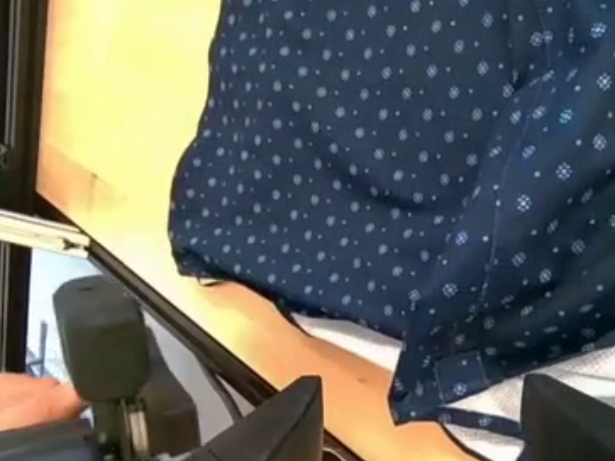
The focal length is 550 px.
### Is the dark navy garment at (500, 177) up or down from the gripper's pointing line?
It's up.

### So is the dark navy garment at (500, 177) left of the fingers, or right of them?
I'd say right.

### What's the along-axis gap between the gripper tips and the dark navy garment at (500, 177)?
About 13cm along the axis.

